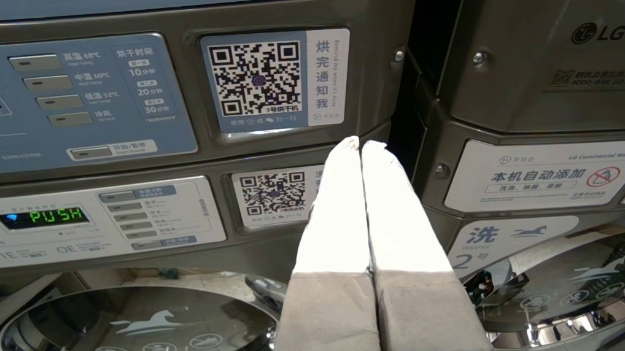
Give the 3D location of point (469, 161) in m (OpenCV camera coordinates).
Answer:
(0.156, -0.014, 0.398)

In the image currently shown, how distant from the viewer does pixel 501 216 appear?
46.6cm

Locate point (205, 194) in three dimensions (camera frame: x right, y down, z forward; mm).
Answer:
(-98, 18, 372)

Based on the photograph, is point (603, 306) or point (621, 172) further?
point (603, 306)

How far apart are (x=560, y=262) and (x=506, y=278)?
0.095m

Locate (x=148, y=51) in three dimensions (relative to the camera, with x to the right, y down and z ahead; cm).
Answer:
(-10.4, -7.9, 26.0)

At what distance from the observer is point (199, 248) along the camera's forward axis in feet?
1.426

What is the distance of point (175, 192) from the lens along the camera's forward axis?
1.197 ft

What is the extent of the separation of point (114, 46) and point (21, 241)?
24.8cm

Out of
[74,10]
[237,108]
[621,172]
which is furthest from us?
[621,172]

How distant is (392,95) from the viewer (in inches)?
13.69

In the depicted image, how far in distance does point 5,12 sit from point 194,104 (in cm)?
11.7

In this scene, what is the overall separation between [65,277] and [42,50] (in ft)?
1.072

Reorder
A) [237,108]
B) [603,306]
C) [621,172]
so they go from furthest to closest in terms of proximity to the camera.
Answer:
[603,306]
[621,172]
[237,108]

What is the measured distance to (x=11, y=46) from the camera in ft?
0.807

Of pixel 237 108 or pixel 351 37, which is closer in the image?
pixel 351 37

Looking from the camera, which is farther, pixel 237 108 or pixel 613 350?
pixel 613 350

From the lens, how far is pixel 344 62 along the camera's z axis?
0.293 metres

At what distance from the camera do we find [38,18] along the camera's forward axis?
0.237m

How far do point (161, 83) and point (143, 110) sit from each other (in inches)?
1.12

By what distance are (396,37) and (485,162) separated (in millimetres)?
169

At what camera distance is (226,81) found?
0.291 metres

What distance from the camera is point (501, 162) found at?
0.393 m
